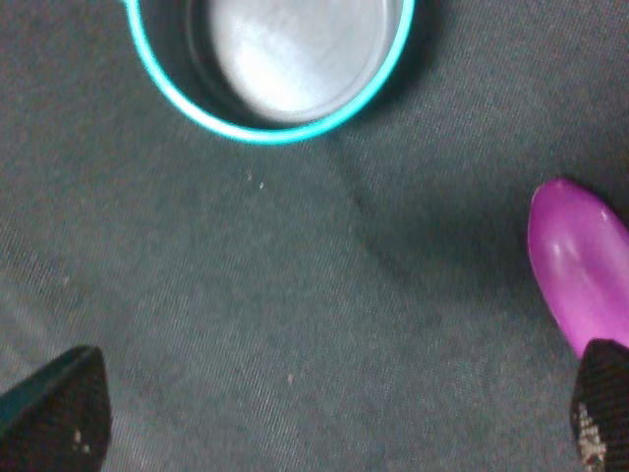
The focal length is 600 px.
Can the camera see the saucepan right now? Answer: Yes.
